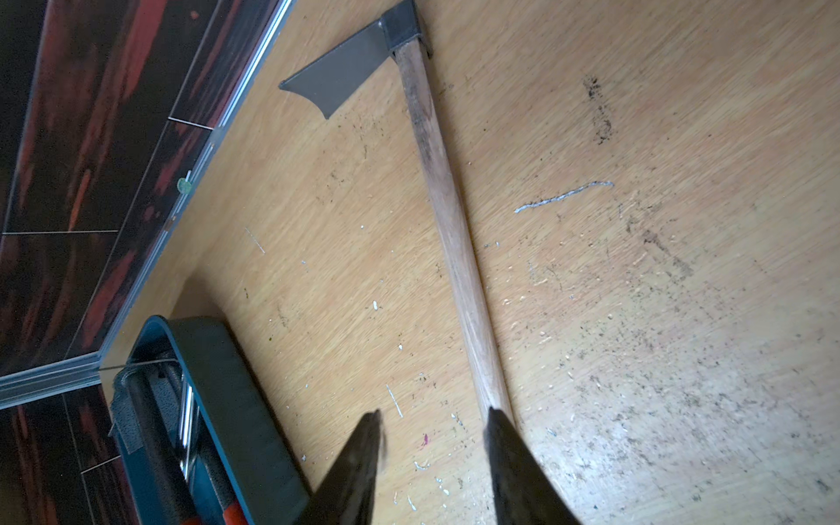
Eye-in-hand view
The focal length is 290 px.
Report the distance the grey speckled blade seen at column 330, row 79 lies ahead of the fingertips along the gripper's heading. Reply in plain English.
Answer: 24.5cm.
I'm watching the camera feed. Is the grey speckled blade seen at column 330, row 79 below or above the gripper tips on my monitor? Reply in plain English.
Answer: The grey speckled blade seen at column 330, row 79 appears above the gripper tips in the photo.
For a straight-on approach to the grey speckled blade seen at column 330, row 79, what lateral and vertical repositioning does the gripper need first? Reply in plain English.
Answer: 8.8cm to the left and 10.6cm up, roughly.
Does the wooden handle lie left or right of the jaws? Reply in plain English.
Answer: Going by the photo, right.
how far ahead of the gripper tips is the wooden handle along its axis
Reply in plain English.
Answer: Roughly 9.8cm.
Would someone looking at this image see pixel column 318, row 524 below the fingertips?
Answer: Yes.
